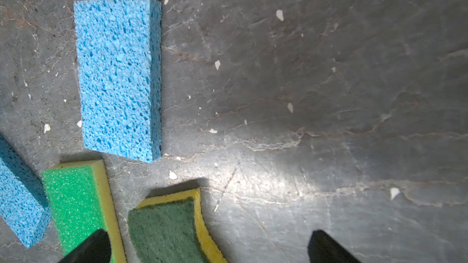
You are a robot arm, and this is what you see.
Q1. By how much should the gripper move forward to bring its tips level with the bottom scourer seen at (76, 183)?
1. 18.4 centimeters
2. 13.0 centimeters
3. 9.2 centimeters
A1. 3

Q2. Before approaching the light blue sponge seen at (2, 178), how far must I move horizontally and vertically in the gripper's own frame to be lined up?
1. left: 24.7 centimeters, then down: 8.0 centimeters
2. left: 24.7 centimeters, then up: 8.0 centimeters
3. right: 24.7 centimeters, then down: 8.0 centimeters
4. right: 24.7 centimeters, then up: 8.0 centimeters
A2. 1

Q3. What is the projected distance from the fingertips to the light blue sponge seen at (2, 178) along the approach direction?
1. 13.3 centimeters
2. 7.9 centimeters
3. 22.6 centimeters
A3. 1

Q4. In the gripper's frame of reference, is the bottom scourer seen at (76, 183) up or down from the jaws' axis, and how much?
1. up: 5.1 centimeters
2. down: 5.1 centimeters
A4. 2

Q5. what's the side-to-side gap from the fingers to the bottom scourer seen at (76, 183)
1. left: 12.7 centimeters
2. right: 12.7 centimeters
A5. 1

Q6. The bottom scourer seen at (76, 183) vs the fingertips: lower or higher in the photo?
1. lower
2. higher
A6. 2

